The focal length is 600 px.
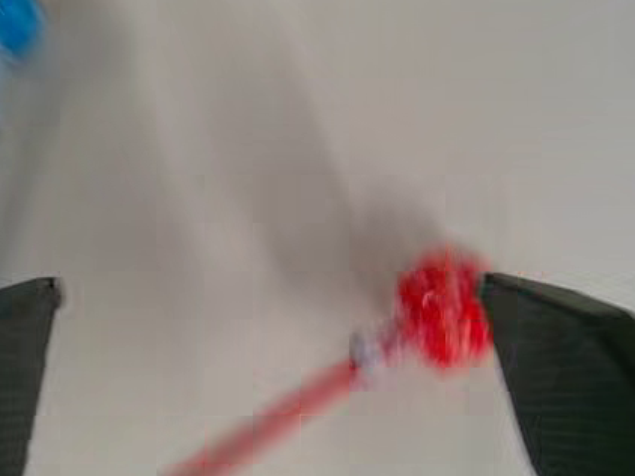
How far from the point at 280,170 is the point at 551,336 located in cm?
8.0

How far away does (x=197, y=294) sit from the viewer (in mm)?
134

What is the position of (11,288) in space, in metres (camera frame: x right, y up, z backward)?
(-0.047, -0.008, -0.086)

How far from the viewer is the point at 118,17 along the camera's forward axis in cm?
14.8

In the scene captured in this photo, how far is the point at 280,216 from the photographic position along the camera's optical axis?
146 mm

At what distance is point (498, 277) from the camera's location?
10.2 cm

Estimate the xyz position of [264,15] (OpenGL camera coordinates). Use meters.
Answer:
(-0.014, 0.059, -0.157)

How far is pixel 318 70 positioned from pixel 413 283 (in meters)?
0.061

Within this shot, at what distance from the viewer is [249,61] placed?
0.154 meters

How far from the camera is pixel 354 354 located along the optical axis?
0.431 feet

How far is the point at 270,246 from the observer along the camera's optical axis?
0.469 feet

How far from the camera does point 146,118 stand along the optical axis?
144 mm

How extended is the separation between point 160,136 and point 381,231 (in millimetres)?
59

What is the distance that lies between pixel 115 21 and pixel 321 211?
7.2cm

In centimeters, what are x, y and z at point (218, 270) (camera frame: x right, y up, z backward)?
(-2.3, -0.8, -13.8)

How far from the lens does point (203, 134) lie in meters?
0.146
